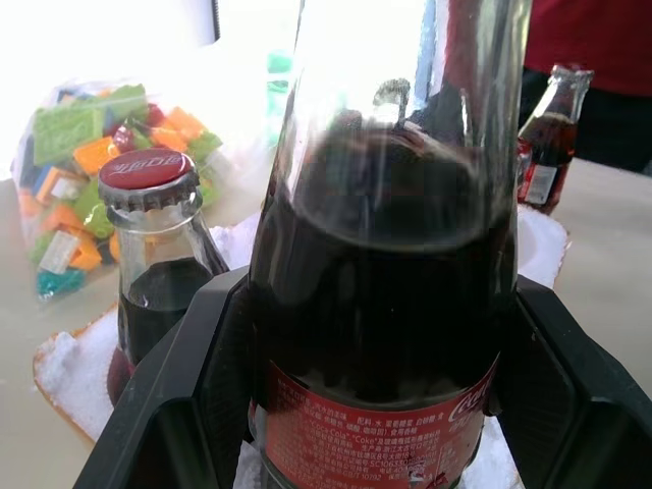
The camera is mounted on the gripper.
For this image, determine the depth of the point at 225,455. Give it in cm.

~6.7 centimeters

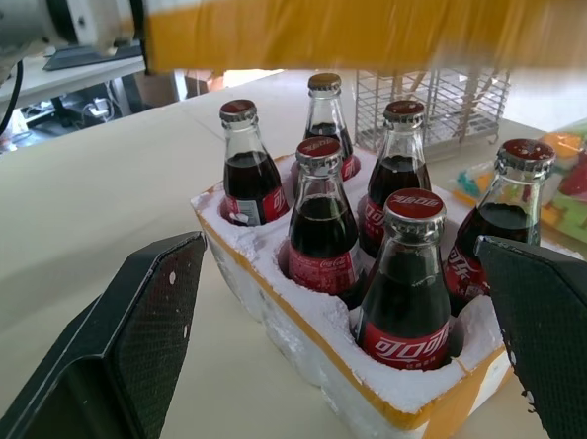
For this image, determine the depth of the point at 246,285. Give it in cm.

~31.1 centimeters

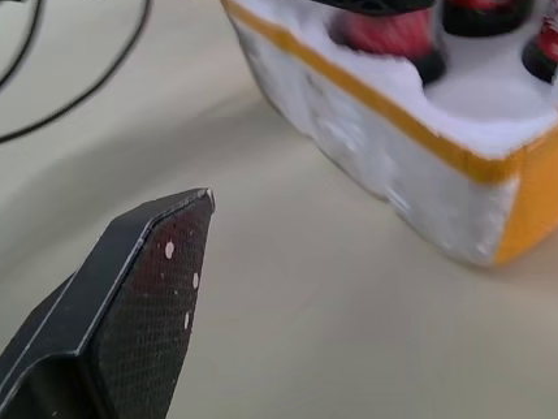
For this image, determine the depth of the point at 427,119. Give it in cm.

~21.6 centimeters

